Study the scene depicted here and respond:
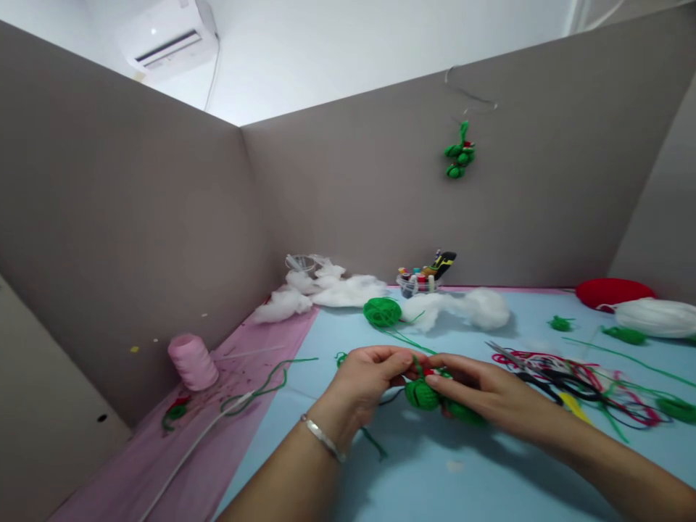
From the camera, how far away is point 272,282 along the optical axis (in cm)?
64.2

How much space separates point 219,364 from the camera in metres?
0.370

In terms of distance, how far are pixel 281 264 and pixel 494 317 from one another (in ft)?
1.608

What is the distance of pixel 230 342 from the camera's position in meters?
0.428

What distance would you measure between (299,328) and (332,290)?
0.505 ft

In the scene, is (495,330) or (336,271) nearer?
(495,330)

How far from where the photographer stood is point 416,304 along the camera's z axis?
19.12 inches

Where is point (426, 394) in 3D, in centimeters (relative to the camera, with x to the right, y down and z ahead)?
(7.7, 18.6, 26.0)

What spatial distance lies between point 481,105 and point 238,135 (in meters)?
0.518

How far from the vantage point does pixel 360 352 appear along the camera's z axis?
11.25 inches

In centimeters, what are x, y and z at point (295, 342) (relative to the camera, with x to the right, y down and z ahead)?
(-10.5, 21.3, 43.5)

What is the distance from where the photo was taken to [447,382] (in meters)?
0.259

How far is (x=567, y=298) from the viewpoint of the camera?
2.029 feet

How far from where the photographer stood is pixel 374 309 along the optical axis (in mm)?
470

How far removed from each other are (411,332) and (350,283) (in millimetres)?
199

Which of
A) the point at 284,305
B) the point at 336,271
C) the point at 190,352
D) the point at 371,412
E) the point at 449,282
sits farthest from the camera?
the point at 449,282

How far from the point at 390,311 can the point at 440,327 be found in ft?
0.343

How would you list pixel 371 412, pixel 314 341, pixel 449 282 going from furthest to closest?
pixel 449 282 > pixel 314 341 > pixel 371 412

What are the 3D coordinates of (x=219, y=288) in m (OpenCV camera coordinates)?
(-0.374, 0.108, 0.600)

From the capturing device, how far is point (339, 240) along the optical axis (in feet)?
2.134

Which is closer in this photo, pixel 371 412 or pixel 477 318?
pixel 371 412

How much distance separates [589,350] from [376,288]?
1.159 feet

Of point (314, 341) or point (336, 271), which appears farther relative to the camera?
point (336, 271)
